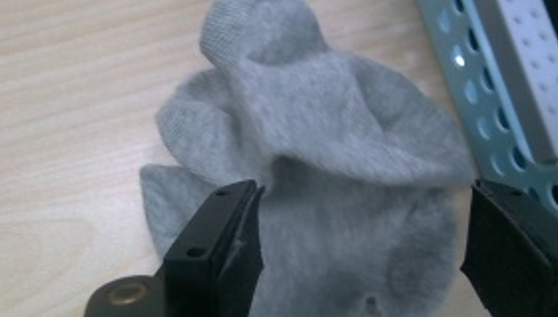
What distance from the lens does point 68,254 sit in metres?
0.18

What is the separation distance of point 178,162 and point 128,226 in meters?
0.03

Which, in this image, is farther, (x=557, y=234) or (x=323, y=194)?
(x=323, y=194)

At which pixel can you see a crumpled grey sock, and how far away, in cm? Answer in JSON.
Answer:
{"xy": [319, 194], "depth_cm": 17.6}

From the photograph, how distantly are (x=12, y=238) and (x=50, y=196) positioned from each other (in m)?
0.02

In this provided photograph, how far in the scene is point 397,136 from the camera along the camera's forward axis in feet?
0.57

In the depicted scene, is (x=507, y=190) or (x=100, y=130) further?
(x=100, y=130)

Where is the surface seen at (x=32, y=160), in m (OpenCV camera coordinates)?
(-0.099, 0.001, 0.185)

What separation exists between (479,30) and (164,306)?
0.13 meters

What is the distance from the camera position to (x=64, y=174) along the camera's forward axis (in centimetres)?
18.4

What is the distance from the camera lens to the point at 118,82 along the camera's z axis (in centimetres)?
18.9

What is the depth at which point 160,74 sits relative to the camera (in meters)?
0.19

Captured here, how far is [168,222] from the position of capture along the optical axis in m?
0.17

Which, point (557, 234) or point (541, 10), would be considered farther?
point (541, 10)

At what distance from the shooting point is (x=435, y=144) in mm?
174

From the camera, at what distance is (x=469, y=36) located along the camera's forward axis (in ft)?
0.50

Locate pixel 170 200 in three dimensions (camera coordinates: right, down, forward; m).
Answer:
(-0.043, 0.017, 0.178)

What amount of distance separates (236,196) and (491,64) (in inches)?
3.81
